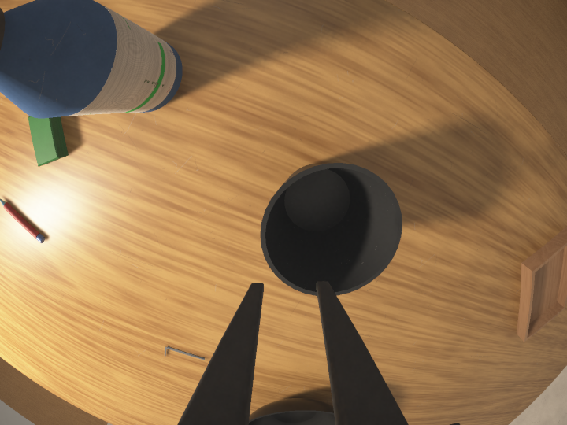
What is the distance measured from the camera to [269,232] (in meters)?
0.176

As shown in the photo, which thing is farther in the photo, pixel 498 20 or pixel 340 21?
pixel 498 20

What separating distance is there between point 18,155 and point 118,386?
1.165 feet

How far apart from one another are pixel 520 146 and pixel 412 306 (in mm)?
216

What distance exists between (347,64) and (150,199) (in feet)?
0.667

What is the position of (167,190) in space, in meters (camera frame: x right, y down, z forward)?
(-0.101, -0.020, 0.231)

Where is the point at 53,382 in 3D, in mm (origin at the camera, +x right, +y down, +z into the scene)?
(-441, 328, 344)

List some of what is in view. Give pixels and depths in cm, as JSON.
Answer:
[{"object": "cup", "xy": [331, 227], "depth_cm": 24.2}, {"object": "bottle", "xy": [83, 60], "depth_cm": 8.4}, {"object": "block", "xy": [47, 139], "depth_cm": 19.2}, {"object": "tray", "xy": [544, 286], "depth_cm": 28.7}, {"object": "bowl", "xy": [294, 415], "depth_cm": 34.2}, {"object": "hex key", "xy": [182, 352], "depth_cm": 29.3}]

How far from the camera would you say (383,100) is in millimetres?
210

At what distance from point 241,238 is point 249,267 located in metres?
0.030

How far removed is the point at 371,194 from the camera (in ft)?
0.616

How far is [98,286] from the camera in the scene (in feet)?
0.868

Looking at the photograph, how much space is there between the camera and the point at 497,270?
27.2 cm

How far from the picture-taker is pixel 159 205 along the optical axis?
235 mm

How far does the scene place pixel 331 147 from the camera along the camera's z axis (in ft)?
0.732

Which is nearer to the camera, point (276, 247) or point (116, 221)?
point (276, 247)

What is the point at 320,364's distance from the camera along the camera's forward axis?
1.003ft

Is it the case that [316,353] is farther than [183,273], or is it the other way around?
[316,353]
